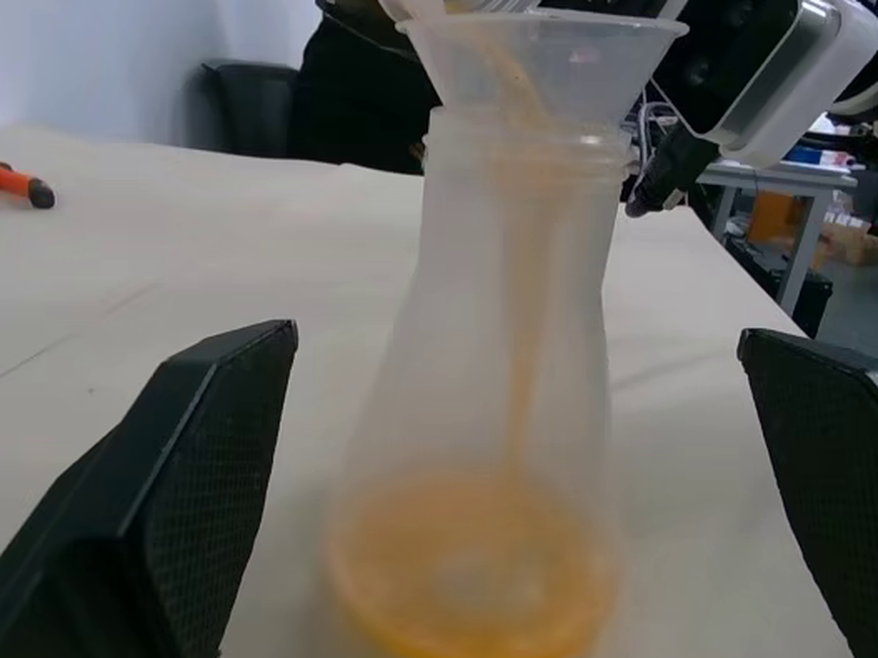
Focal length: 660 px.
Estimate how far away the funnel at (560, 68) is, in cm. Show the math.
Real span ≈ 4.6 cm
Edges: (425, 68), (655, 68)
Span in pixels = 655 - 425 = 230 px
Depth = focal length × real span / span in pixels = 660 × 4.6 / 230 = 13.2 cm
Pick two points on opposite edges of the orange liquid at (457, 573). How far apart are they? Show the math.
Real span ≈ 8.6 cm
Edges: (330, 573), (615, 573)
Span in pixels = 615 - 330 = 285 px
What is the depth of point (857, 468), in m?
0.072
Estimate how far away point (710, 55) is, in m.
0.172
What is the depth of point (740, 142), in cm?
17.3
